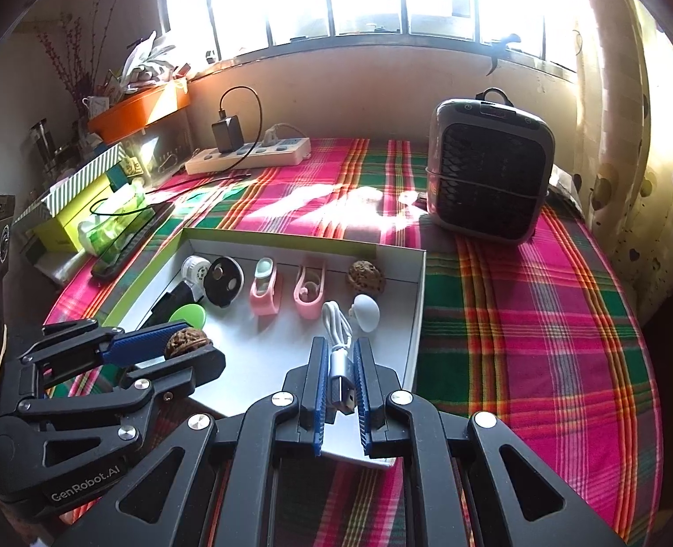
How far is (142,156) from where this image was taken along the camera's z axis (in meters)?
0.46

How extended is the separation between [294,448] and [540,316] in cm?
21.7

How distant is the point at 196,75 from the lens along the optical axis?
47.6 cm

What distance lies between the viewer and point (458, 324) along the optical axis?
18.7 cm

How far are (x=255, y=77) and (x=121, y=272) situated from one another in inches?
18.87

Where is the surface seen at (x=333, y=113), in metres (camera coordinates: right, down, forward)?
(-0.006, -0.330, 0.494)

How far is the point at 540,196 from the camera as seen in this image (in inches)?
7.20

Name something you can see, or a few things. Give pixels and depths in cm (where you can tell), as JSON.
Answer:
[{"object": "tray", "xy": [417, 290]}, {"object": "white USB cable", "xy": [335, 321]}, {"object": "plaid cloth", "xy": [539, 334], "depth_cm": 16.8}]

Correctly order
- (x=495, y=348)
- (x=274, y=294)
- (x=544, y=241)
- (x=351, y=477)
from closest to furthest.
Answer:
(x=351, y=477) < (x=495, y=348) < (x=274, y=294) < (x=544, y=241)

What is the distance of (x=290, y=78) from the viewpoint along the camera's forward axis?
18.02 inches

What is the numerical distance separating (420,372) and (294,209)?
0.762ft

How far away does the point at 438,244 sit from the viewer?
0.824 ft

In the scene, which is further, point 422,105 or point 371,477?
point 422,105

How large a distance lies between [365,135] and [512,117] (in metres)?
0.39

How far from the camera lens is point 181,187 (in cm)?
44.0

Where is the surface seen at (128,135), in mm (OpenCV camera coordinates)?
(-440, -294, 396)

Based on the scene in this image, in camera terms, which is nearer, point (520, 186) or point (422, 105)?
point (520, 186)

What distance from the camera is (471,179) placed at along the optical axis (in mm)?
207
